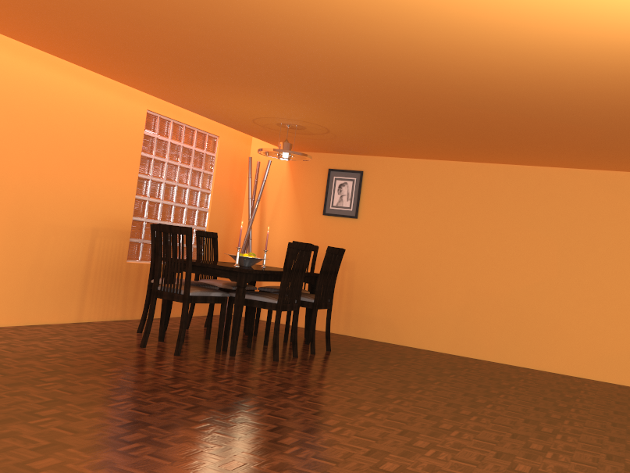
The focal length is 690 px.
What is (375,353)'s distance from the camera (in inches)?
218

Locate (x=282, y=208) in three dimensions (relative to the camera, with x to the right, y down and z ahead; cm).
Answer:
(-33, -28, 693)

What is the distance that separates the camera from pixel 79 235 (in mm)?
5094

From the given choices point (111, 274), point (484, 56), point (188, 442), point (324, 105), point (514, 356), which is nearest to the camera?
point (188, 442)

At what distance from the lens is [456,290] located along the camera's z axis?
6.14m

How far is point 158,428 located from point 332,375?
1.78 meters

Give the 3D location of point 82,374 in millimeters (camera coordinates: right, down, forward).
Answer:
(-1149, 682, 3433)

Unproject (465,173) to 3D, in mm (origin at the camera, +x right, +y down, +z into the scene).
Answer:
(1348, -559, 6178)

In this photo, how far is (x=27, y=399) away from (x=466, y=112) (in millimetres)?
2913

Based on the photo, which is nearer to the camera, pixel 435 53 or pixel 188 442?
pixel 188 442

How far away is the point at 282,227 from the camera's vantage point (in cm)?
691

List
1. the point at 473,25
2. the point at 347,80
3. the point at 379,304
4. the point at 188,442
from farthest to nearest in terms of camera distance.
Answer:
the point at 379,304
the point at 347,80
the point at 473,25
the point at 188,442

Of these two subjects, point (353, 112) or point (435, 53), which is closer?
point (435, 53)

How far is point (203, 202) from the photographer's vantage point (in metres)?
6.49

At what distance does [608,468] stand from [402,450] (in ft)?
2.95

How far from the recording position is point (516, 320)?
5901mm

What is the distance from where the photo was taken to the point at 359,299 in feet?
21.4

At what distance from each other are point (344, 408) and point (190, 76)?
2.20 meters

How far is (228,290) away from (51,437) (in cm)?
303

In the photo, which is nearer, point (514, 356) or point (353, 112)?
point (353, 112)

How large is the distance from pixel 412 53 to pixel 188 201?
3.51 m

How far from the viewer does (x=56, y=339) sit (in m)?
4.33

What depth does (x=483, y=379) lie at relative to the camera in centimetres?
490
